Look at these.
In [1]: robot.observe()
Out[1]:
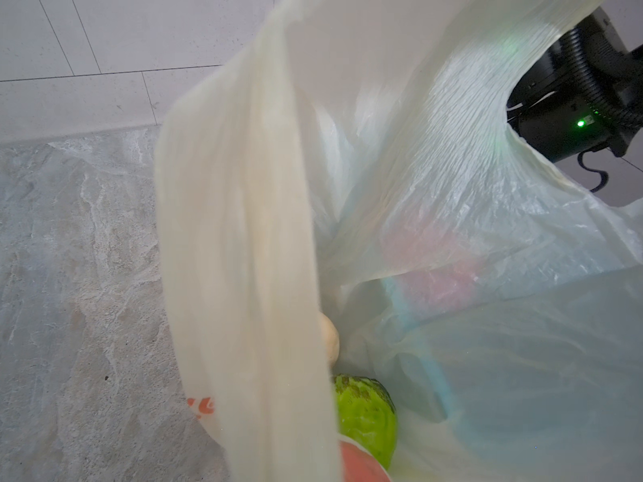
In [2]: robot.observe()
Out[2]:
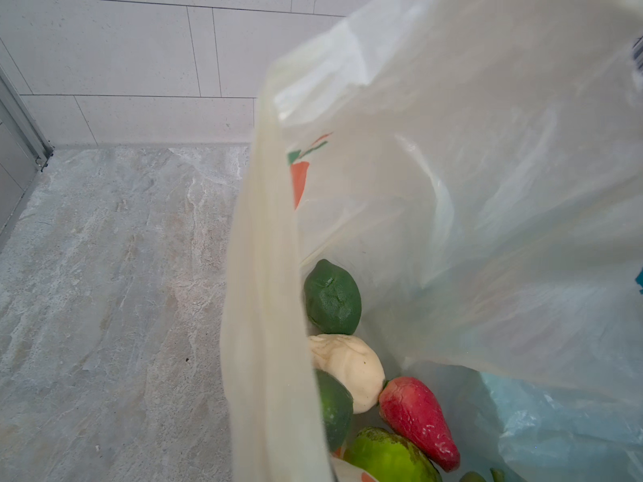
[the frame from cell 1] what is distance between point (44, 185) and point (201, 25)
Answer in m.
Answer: 0.329 meters.
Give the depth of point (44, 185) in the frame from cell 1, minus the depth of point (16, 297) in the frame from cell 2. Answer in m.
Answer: 0.052 meters.
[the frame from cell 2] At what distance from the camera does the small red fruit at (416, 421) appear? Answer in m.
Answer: 0.205 meters.
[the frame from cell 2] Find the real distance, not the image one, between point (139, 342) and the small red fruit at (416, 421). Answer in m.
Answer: 0.278 meters.
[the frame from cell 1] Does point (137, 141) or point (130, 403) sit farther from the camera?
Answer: Point (137, 141).
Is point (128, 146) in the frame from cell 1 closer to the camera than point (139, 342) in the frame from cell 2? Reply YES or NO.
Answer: NO.
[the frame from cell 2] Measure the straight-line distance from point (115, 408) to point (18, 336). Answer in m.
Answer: 0.138 meters.
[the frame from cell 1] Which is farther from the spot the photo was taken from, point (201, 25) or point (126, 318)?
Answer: Point (201, 25).
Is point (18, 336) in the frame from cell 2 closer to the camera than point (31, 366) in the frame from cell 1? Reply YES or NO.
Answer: NO.
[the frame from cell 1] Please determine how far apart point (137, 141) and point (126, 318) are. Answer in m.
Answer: 0.277 meters.
